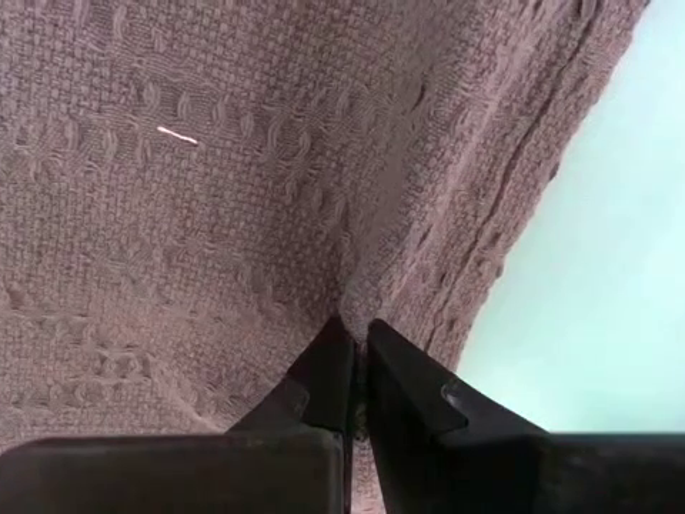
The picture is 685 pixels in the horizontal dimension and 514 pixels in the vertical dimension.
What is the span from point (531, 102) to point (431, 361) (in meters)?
0.067

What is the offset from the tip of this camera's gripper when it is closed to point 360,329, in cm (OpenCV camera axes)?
(0.1, -0.5, -1.1)

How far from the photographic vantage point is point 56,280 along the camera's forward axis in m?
0.095

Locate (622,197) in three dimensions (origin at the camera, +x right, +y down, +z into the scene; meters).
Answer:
(0.084, -0.018, 0.143)

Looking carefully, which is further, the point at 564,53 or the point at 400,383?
the point at 564,53

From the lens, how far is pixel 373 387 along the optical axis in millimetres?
88

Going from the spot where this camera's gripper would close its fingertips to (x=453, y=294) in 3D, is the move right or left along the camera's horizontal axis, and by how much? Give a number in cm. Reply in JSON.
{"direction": "right", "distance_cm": 2.7}

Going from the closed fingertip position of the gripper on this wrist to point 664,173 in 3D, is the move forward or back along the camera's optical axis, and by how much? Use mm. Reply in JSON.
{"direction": "forward", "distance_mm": 33}

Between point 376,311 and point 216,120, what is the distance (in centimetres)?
5.5

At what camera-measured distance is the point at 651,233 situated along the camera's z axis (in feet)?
0.510

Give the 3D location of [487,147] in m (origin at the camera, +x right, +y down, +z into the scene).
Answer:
(0.034, -0.026, 0.113)

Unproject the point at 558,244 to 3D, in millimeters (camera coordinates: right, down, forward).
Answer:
(66, -4, 146)

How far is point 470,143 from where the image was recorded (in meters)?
0.105

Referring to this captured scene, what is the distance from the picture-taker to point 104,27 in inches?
2.95

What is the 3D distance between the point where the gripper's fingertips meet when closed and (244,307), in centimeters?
3.1

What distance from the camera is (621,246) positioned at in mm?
155

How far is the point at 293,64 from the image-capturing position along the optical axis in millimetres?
89

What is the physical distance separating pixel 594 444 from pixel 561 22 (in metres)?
0.098

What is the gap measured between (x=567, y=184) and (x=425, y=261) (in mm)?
49

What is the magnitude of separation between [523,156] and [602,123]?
3.0cm

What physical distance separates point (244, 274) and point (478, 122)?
6.4cm

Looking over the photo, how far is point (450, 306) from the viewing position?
132 millimetres

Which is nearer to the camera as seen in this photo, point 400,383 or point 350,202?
point 400,383

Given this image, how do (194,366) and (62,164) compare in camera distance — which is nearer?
(62,164)

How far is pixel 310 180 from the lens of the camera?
0.104 metres
